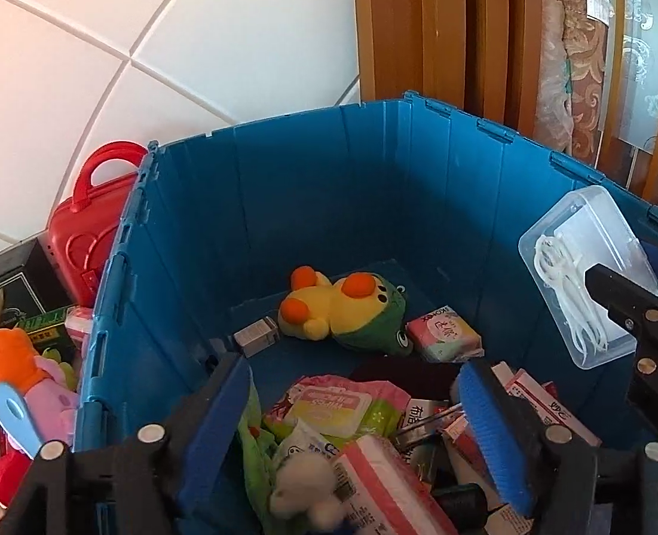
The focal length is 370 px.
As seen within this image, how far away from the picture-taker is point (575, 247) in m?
0.166

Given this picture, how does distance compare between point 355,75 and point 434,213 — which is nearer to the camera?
point 434,213

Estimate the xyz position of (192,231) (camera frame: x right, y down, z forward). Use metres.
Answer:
(-0.185, -0.049, 0.477)

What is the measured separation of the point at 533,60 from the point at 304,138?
63.9cm

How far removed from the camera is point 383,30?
0.569 metres

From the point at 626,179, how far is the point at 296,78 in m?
1.210

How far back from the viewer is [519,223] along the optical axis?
0.361 metres

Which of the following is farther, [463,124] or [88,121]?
[88,121]

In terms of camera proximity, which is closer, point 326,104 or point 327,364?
point 327,364

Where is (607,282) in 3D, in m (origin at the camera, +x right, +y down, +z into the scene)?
(0.119, 0.007, 0.125)

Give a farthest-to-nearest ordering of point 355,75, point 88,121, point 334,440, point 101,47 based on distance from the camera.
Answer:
point 355,75 > point 88,121 > point 101,47 > point 334,440

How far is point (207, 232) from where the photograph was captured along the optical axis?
53.0 centimetres

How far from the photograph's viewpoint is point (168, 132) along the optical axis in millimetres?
611

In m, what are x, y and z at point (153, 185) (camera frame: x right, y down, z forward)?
(-0.180, -0.083, 0.340)

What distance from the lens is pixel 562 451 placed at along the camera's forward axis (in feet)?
0.193

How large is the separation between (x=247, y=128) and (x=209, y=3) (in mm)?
297

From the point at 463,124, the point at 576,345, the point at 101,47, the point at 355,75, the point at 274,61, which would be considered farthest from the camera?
the point at 355,75

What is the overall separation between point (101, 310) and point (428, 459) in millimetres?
311

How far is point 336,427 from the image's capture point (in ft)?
1.165

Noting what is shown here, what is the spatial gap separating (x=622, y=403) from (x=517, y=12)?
2.681 ft

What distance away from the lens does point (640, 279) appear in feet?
0.437

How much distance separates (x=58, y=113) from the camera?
48.6cm

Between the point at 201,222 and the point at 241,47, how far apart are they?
34.5 centimetres
